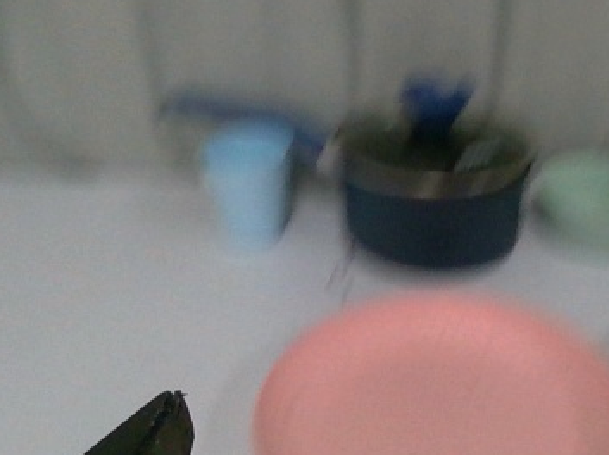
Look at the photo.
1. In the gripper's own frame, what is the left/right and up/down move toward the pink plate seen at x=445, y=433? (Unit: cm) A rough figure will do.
Right by 2 centimeters and down by 24 centimeters.
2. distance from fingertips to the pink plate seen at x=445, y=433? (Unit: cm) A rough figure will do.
About 34 centimeters.
